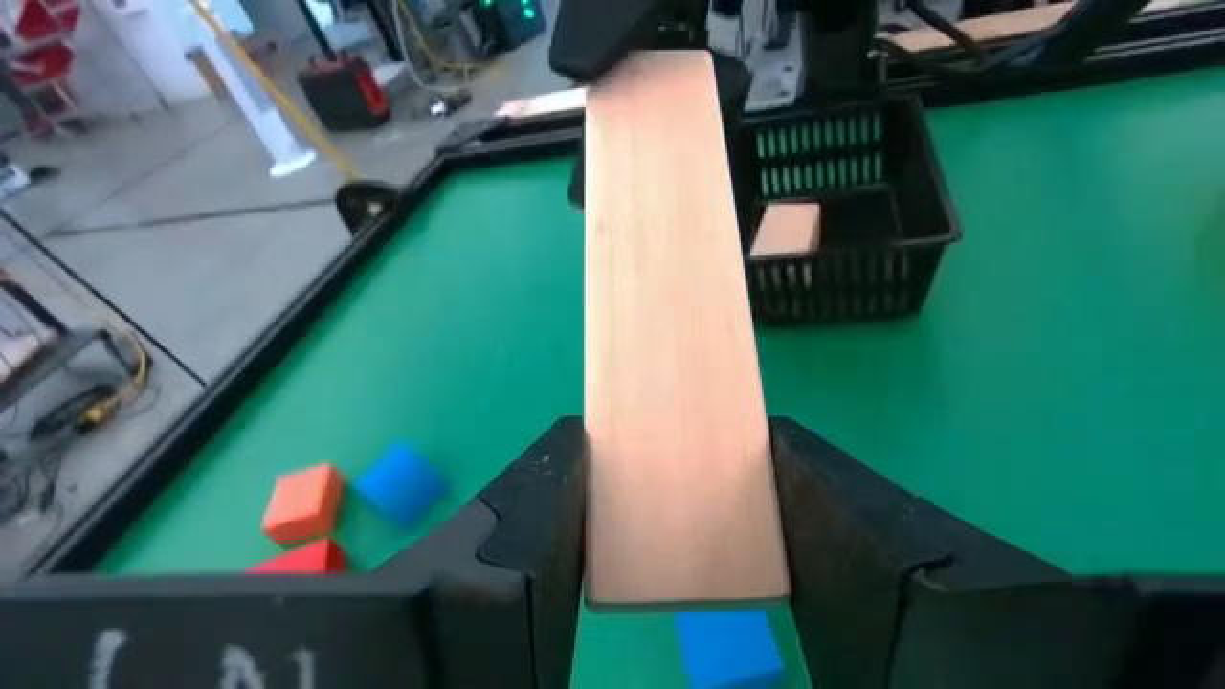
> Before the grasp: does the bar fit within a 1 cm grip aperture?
No.
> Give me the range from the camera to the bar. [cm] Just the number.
10.6
